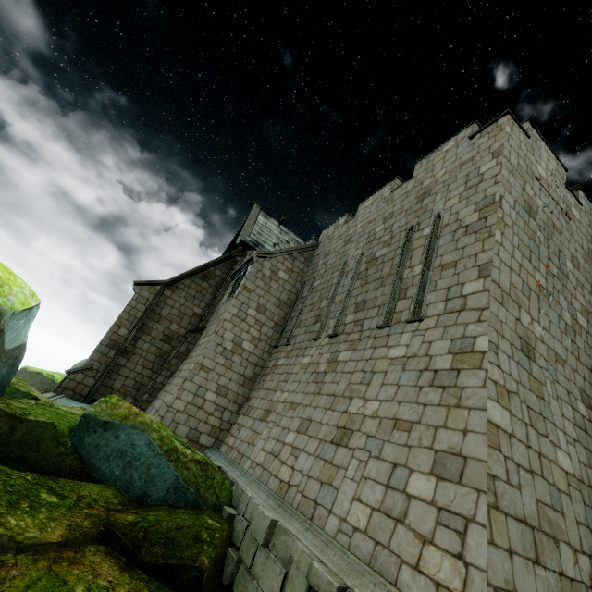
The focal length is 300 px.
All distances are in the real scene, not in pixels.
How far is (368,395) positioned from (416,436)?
1.61 metres

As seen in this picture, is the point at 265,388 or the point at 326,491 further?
the point at 265,388

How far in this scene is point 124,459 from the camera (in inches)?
254

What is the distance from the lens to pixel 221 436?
11023 millimetres

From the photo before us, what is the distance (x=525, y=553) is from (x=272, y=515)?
3887mm

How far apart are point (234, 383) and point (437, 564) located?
9.53m

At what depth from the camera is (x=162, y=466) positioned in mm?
6496

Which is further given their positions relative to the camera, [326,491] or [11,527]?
[326,491]

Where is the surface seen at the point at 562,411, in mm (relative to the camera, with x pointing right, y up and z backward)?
(5089, -2196, -5645)

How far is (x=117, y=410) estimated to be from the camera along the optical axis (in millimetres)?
7020

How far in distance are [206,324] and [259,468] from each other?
30.8 ft

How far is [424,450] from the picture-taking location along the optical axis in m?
4.54

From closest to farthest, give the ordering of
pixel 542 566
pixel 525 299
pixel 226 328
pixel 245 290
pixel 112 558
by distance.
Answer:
1. pixel 542 566
2. pixel 112 558
3. pixel 525 299
4. pixel 226 328
5. pixel 245 290

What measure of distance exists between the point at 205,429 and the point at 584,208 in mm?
15002

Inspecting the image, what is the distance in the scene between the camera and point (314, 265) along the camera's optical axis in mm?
14734

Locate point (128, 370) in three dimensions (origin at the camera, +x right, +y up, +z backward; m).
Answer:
(-7.91, -3.51, -13.95)

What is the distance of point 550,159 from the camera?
30.2ft

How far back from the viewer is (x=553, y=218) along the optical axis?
8.19 m

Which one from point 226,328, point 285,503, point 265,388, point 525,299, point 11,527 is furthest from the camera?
point 226,328

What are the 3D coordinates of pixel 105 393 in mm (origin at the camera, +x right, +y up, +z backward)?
(-8569, -4399, -13344)

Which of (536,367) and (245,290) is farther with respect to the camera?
(245,290)

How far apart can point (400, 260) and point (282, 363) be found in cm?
570

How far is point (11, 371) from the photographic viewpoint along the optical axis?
6.85m
